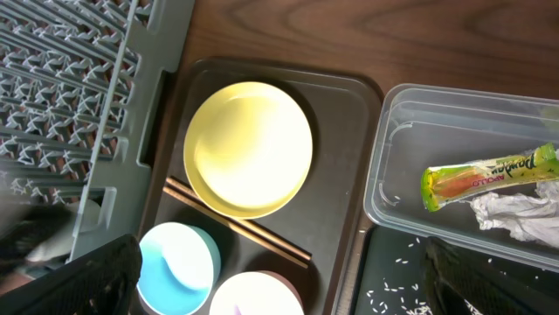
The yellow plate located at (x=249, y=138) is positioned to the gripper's left.
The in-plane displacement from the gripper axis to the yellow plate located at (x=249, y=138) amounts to 1.6 in left and 2.9 in down.
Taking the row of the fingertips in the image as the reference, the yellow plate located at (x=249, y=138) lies above it.
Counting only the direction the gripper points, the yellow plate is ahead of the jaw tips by 12.0 in.
